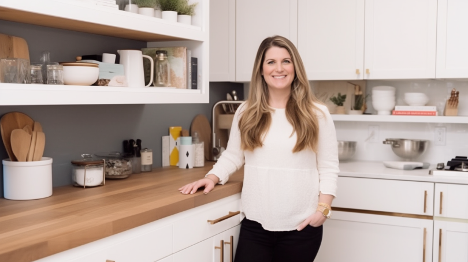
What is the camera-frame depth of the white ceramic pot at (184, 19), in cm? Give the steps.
Edges: (177, 19), (191, 19)
Real size across the view ≈ 7.4 cm
Size in the image = 191 - 177 = 14 px
Focal length ≈ 500 px
Depth = focal length × real size / size in the image = 500 × 7.4 / 14 = 264.3 cm
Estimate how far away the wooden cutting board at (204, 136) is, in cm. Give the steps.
Edges: (205, 116), (205, 159)
Real size across the view ≈ 30.4 cm
Size in the image = 159 - 116 = 43 px
Depth = focal length × real size / size in the image = 500 × 30.4 / 43 = 353.5 cm
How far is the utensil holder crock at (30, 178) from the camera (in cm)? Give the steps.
Edges: (3, 178), (52, 178)
Real size across the view ≈ 19.8 cm
Size in the image = 52 - 3 = 49 px
Depth = focal length × real size / size in the image = 500 × 19.8 / 49 = 202.0 cm
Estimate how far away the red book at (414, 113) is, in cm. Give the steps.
Edges: (391, 112), (436, 113)
Real size across the view ≈ 30.7 cm
Size in the image = √((436 - 391)² + (113 - 112)²) = 45 px
Depth = focal length × real size / size in the image = 500 × 30.7 / 45 = 341.1 cm
